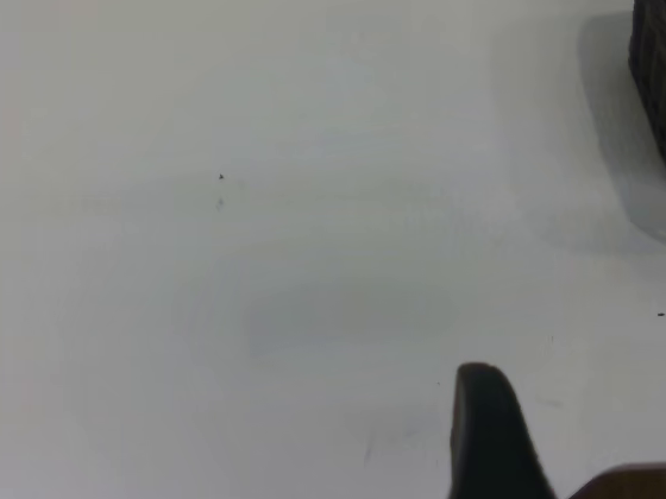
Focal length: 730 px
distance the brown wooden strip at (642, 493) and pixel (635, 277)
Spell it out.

One hundred thirty-four millimetres

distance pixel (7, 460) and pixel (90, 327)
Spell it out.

Ninety millimetres

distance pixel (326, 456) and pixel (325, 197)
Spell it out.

One hundred seventy-five millimetres

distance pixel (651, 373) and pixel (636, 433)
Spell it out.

Thirty-eight millimetres

